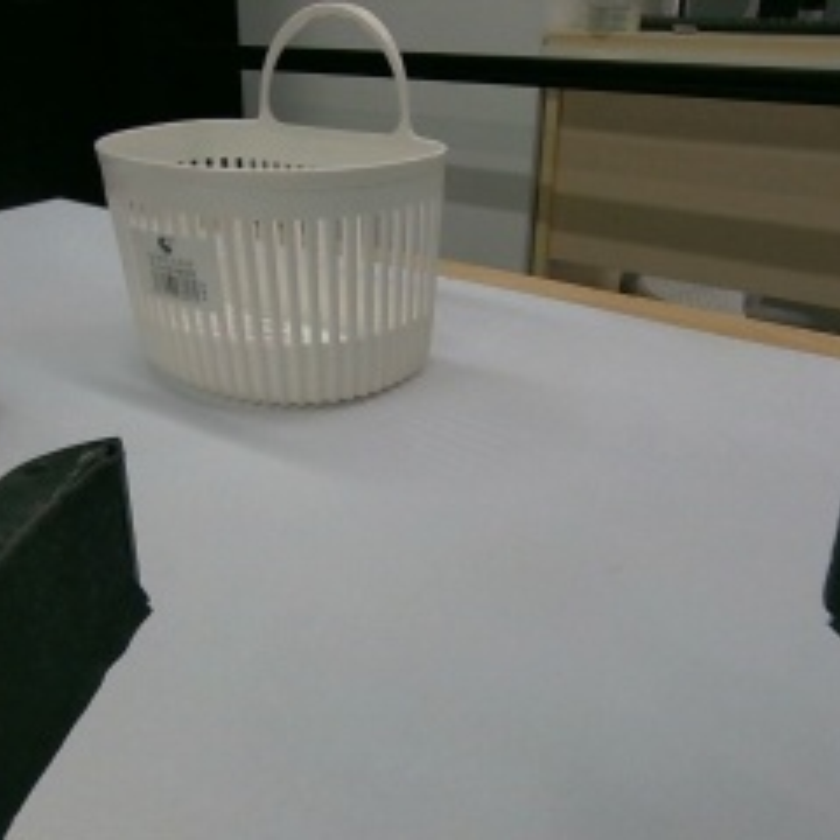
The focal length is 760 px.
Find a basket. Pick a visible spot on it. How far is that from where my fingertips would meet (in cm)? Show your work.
Where the fingertips would meet: at (471, 464), depth: about 11.2 cm
Basket: at (274, 218), depth: about 28.5 cm
Forward = object depth - fingertip depth = 28.5 - 11.2 = 17.3 cm
Right of the fingertips: about -6.0 cm
Down from the fingertips: about -8.2 cm
Distance = sqrt(forward^2 + right^2 + down^2) = sqrt(17.3^2 + (-6.0)^2 + (-8.2)^2) = 20.1 cm
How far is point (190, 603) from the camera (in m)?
0.220
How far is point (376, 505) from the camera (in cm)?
26.5
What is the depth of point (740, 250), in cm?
137.4
